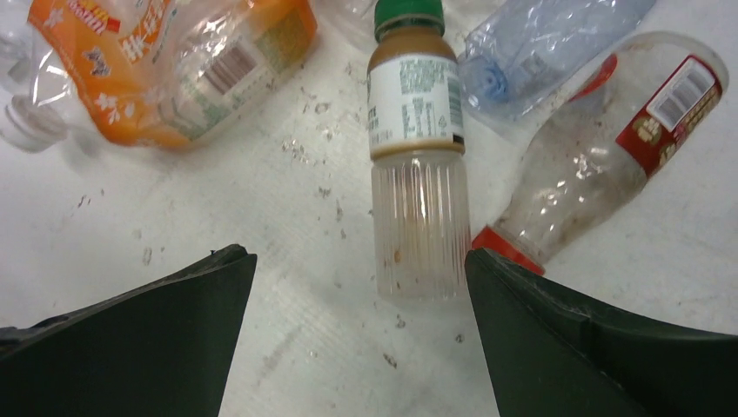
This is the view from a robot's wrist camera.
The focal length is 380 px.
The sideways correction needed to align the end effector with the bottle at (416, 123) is 2.8 cm to the right.
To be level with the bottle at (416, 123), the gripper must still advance 7.2 cm.
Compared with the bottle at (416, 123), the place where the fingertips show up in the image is lower.
